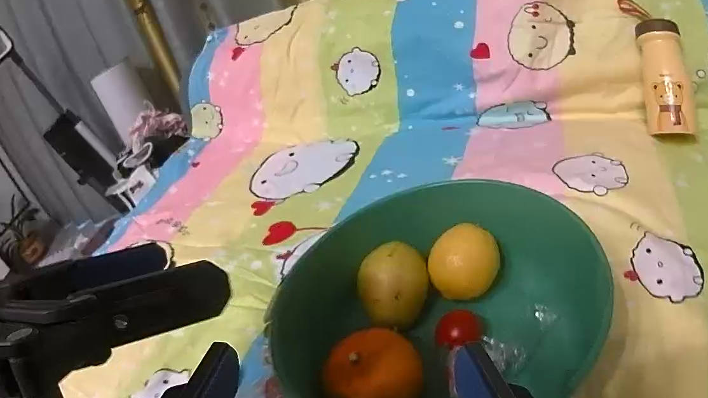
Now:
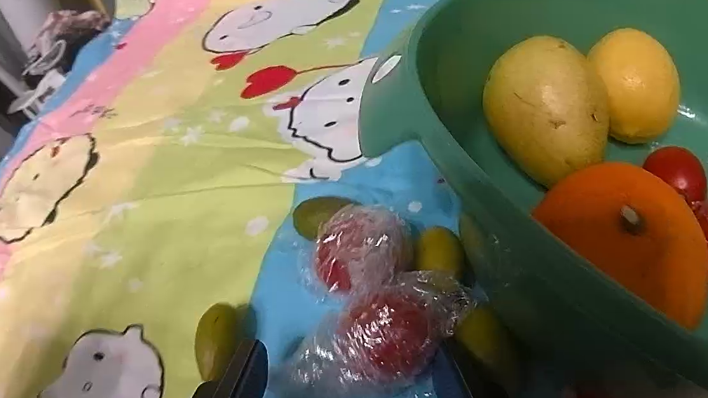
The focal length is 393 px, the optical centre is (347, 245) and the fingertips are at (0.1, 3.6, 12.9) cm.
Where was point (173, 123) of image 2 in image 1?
[221, 253]
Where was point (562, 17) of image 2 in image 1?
[420, 219]
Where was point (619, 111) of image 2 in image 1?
[438, 284]
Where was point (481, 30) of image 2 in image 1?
[356, 242]
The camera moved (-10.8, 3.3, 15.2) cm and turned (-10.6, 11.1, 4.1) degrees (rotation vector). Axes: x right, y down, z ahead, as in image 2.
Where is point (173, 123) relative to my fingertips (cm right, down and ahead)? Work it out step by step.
Same point in image 1: (221, 253)
Lens distortion: too large to triangulate
Estimated depth ≈ 25.5 cm
Right of the camera ≈ -12.6 cm
Down from the camera ≈ -8.8 cm
Offset = (right, down, depth) − fingertips = (-12.6, -8.8, 25.5) − (0.1, 3.6, 12.9) = (-12.7, -12.4, 12.6) cm
Between the fingers? no
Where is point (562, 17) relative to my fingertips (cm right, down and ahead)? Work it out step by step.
Same point in image 1: (420, 219)
Lens distortion: too large to triangulate
Estimated depth ≈ 14.3 cm
Right of the camera ≈ 10.3 cm
Down from the camera ≈ -10.8 cm
Offset = (right, down, depth) − fingertips = (10.3, -10.8, 14.3) − (0.1, 3.6, 12.9) = (10.2, -14.4, 1.4) cm
Between the fingers? no
